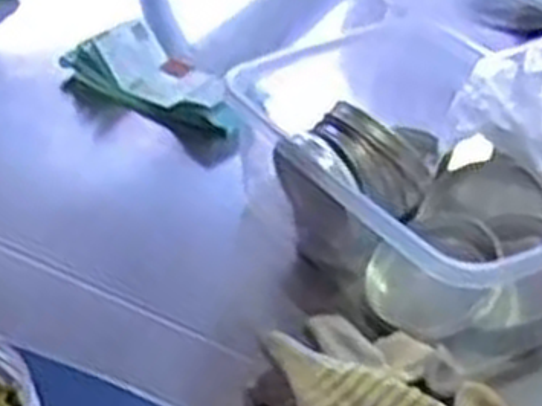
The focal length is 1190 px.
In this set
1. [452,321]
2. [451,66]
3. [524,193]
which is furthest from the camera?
[451,66]

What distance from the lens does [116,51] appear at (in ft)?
3.352

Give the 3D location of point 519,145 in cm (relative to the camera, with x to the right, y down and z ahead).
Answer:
(15.8, -3.6, 78.2)

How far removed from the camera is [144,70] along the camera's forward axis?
1020 millimetres

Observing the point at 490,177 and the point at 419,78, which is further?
the point at 419,78

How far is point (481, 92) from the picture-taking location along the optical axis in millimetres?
807

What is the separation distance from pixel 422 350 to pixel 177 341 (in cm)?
17.0

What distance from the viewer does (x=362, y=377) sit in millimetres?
657

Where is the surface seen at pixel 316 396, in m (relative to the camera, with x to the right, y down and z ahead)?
(0.025, 0.107, 0.662)

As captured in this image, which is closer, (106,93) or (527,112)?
(527,112)

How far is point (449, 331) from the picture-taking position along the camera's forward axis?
2.488ft

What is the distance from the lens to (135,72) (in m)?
1.018

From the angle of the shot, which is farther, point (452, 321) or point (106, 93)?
point (106, 93)

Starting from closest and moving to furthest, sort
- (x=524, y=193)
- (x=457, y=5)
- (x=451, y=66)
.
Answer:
1. (x=524, y=193)
2. (x=451, y=66)
3. (x=457, y=5)

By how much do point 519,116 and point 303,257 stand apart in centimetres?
17.3

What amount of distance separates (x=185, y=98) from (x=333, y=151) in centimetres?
24.3

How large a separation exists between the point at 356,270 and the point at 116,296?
0.163 meters

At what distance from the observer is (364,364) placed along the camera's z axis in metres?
0.681

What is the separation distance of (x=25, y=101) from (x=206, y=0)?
1.537 feet

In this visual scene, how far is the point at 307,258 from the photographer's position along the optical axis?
83.5cm

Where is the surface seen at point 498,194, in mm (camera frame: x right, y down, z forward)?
(160, -5, 861)

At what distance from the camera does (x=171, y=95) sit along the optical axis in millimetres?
1012

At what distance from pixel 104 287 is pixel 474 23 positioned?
0.479m
